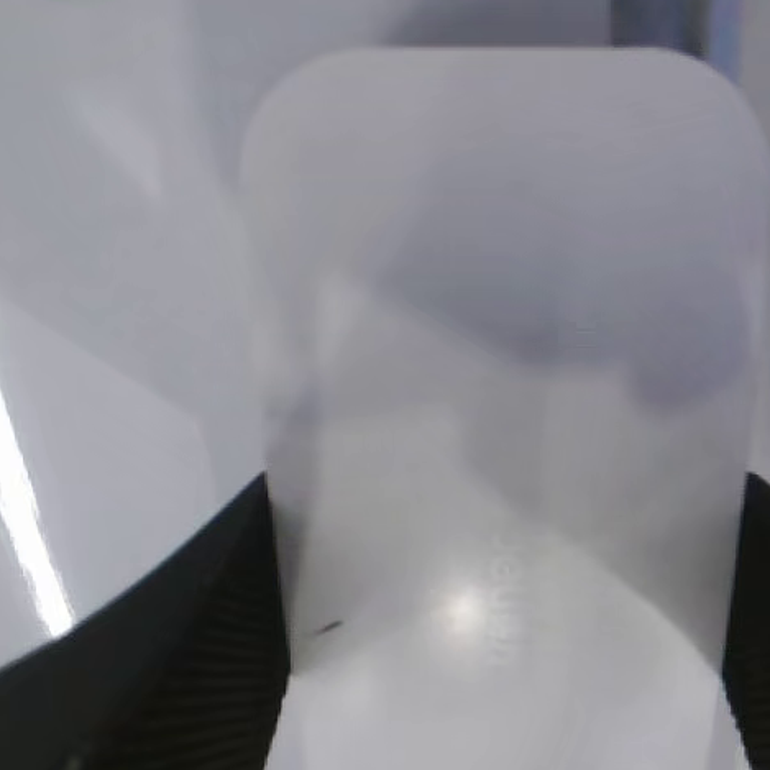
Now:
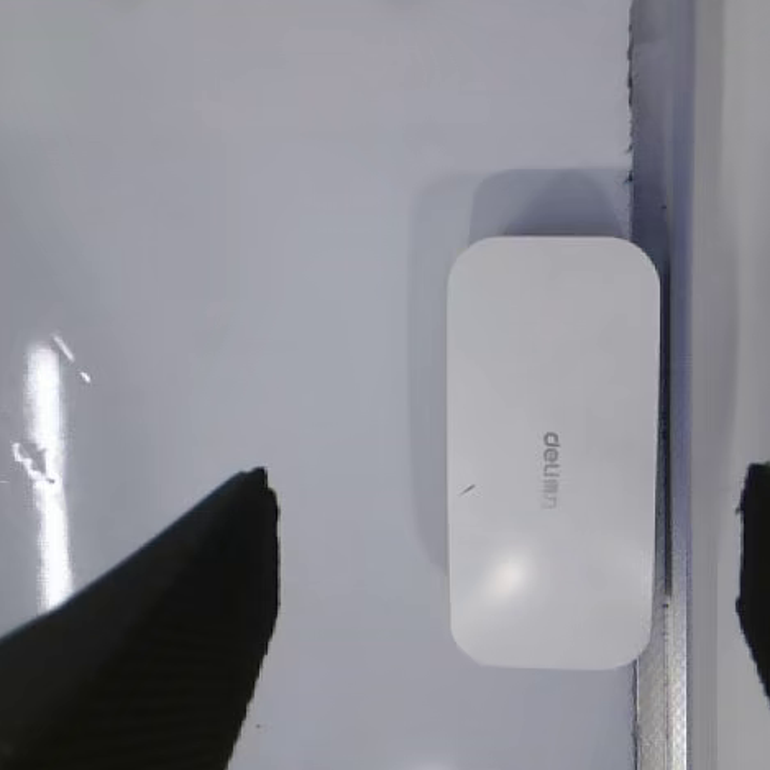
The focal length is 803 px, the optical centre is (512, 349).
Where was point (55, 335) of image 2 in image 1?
out of view
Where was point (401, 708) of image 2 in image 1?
out of view
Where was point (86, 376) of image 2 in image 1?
out of view
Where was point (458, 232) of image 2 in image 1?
[271, 37]
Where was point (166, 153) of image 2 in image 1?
out of view
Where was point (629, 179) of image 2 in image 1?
out of view
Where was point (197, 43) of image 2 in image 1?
out of view
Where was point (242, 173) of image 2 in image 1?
out of view
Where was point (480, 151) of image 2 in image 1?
out of view
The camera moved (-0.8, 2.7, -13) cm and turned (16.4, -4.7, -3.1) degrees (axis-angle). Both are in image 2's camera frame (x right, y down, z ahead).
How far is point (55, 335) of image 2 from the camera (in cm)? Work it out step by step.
Match in image 1: out of view, so can't triangulate
Depth ≈ 28.4 cm
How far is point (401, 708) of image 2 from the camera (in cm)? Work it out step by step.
Match in image 1: out of view, so can't triangulate
Depth ≈ 29.7 cm
